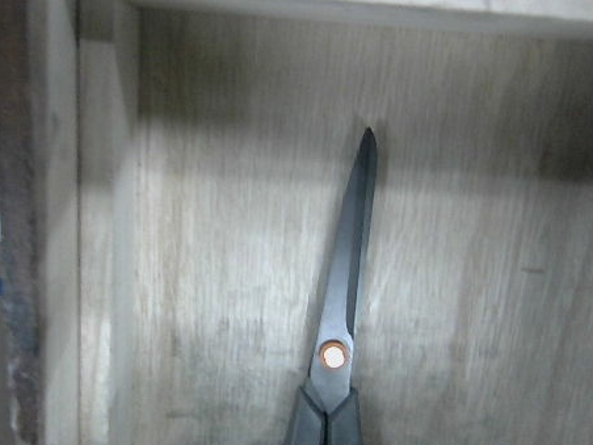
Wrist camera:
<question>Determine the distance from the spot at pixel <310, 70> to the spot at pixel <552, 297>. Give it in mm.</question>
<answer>122</answer>
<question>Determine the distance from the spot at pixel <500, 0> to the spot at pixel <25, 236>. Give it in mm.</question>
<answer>135</answer>
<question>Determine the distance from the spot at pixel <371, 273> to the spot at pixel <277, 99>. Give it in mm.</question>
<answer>72</answer>
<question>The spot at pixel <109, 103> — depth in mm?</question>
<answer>173</answer>
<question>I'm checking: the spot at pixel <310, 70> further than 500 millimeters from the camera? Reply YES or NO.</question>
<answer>NO</answer>
